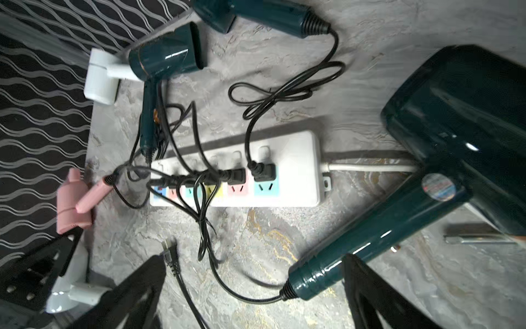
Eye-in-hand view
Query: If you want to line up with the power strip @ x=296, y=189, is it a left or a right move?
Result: The side of the gripper that the power strip @ x=296, y=189 is on is the right.
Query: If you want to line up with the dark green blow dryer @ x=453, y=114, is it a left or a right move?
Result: The side of the gripper that the dark green blow dryer @ x=453, y=114 is on is the right.
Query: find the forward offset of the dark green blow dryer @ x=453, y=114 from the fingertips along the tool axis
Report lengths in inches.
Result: Along the gripper's pointing direction, the dark green blow dryer @ x=453, y=114 lies ahead of the fingertips by 2.5 in.
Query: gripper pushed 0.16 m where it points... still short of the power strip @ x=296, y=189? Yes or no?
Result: No.
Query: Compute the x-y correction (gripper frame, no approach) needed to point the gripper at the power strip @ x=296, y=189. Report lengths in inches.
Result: The alignment correction needed for the power strip @ x=296, y=189 in the gripper's own frame is 1.6 in to the right and 1.1 in down.
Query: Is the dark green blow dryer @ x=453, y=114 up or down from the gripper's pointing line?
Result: To aim directly at the dark green blow dryer @ x=453, y=114, the end effector must shift, in its own frame, up.
